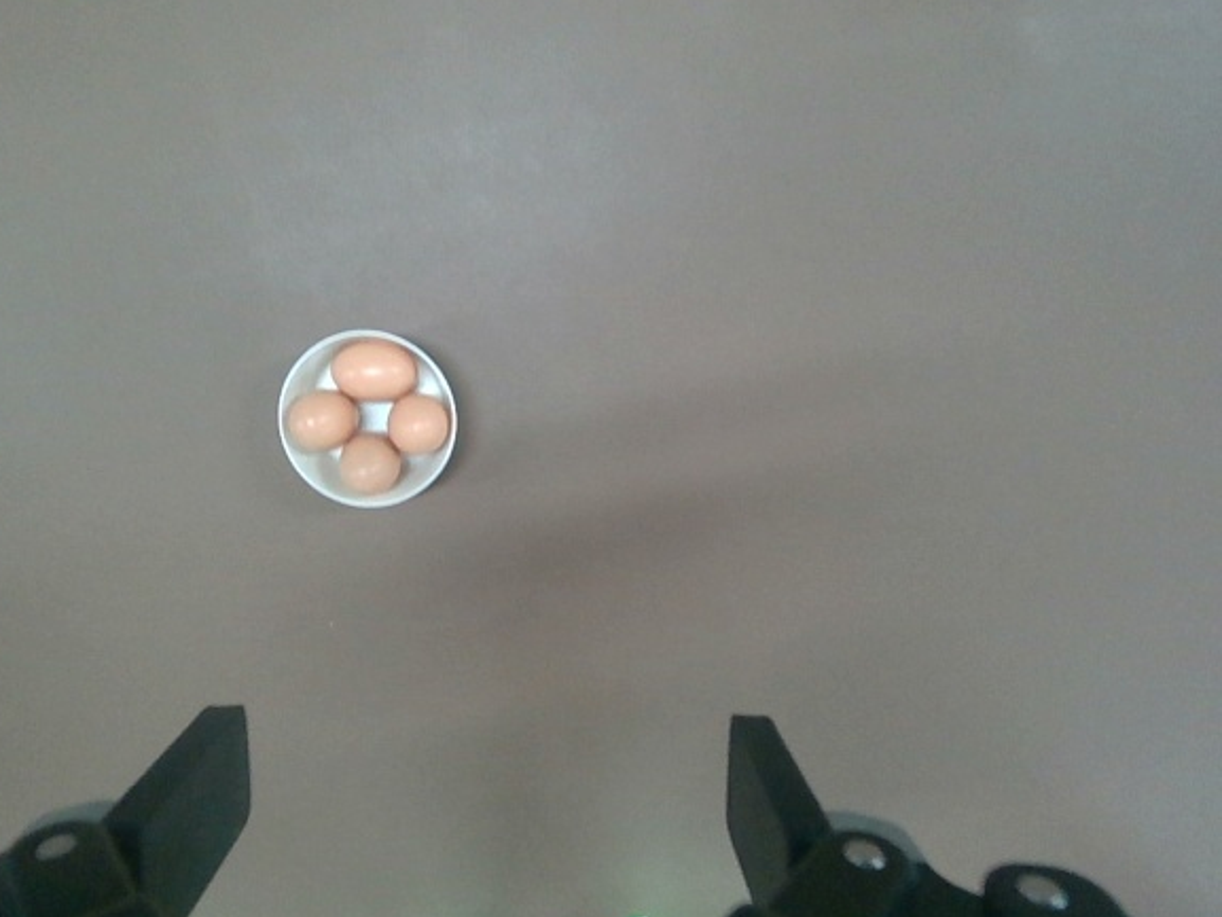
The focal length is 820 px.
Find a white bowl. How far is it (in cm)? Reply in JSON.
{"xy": [312, 375], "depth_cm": 57.0}
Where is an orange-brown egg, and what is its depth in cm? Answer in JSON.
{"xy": [420, 420], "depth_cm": 54.9}
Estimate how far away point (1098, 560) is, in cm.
62.0
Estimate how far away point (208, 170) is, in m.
0.56
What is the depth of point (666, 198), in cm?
57.2
